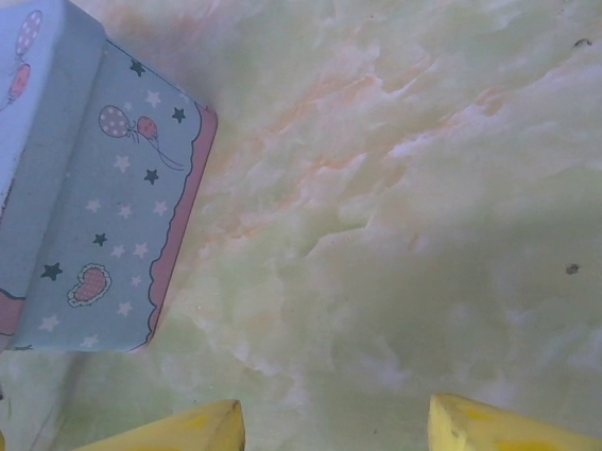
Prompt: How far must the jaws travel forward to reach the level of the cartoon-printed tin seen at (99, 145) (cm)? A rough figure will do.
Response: The cartoon-printed tin seen at (99, 145) is 9 cm ahead.

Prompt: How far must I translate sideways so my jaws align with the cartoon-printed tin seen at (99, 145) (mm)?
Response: 89 mm left, more or less.

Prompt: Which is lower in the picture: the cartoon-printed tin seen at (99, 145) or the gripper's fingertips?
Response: In the picture, the gripper's fingertips appear lower than the cartoon-printed tin seen at (99, 145).

